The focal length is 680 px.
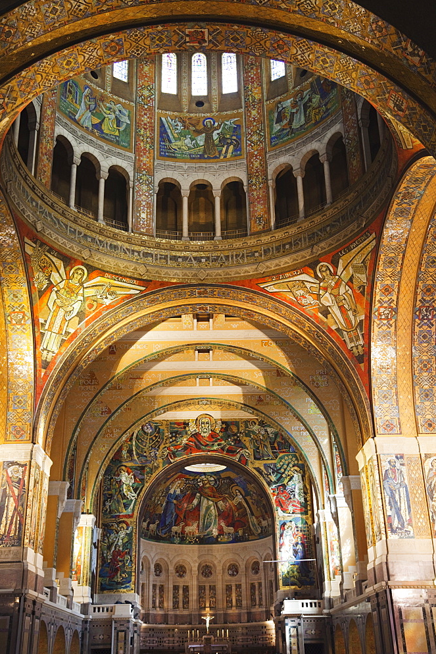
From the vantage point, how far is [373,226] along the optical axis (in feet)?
54.3

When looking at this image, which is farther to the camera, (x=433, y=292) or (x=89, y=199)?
(x=89, y=199)

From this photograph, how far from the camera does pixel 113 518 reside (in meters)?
28.3

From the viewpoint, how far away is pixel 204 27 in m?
10.9

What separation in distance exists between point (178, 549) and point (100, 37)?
2758 cm

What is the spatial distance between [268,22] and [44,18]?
3431 mm

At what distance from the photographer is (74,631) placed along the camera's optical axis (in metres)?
22.6

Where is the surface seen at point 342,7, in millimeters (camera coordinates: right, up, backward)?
(1773, 4527, -9597)

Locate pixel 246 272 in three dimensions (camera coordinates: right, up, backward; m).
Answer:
(0.82, 1.56, -19.27)

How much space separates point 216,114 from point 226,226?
3.49m

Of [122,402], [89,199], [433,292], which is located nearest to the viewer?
[433,292]

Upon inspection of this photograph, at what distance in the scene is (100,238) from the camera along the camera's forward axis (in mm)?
18609

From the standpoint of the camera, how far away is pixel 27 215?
54.0ft

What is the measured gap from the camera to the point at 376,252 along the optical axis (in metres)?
16.8

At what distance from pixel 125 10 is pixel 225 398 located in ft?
59.1

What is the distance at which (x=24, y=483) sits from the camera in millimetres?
17199

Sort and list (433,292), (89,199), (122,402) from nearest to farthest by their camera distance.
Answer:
(433,292), (89,199), (122,402)

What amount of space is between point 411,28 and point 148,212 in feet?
40.2

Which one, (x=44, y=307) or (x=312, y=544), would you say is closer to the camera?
(x=44, y=307)

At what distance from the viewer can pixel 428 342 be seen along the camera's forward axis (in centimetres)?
1742

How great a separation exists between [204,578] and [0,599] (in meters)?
19.1

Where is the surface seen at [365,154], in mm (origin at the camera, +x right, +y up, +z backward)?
(3759, 4397, -17254)

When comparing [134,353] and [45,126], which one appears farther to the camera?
[134,353]
